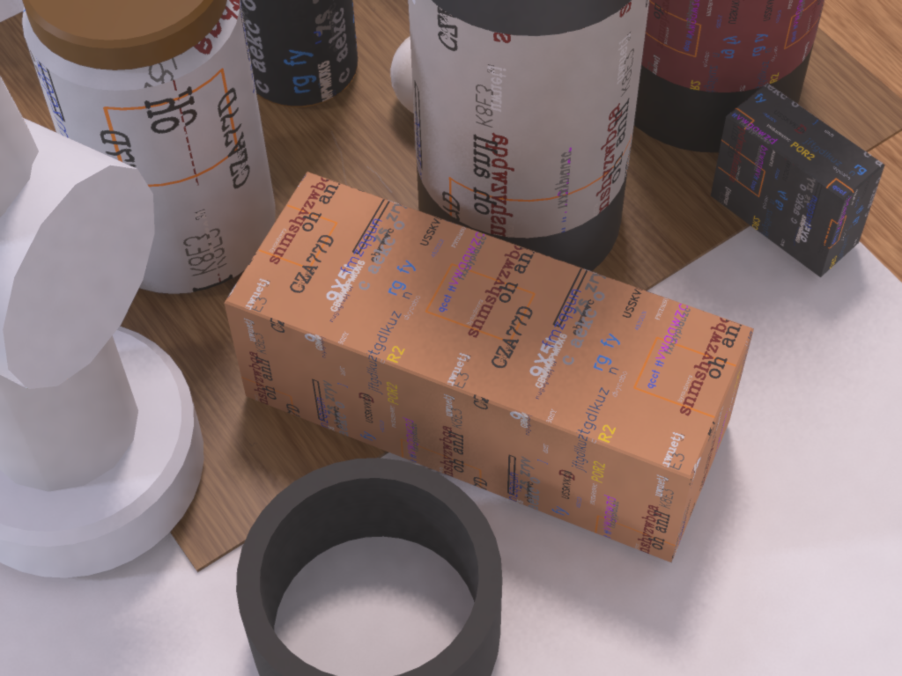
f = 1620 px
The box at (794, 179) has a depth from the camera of 65.3 centimetres.
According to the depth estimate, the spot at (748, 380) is 65.8 centimetres from the camera.
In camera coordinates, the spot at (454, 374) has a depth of 57.8 centimetres.
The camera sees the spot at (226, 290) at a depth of 68.3 centimetres.
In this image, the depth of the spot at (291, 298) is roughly 59.7 centimetres.
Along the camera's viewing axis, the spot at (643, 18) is 58.2 centimetres out.
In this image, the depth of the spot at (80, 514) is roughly 58.7 centimetres.
